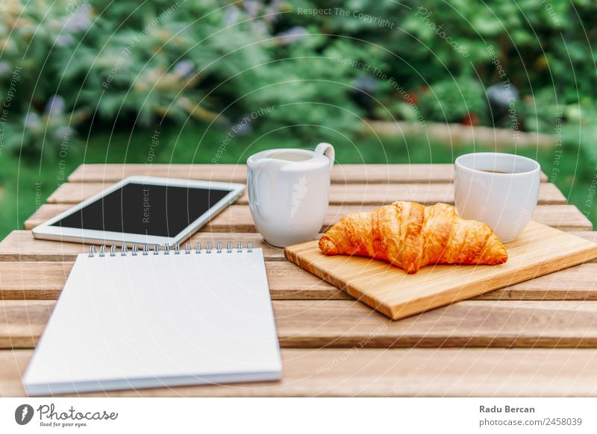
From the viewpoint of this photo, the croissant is 0.724 m away.
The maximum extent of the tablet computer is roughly 0.190 m.
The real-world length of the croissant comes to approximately 0.135 m.
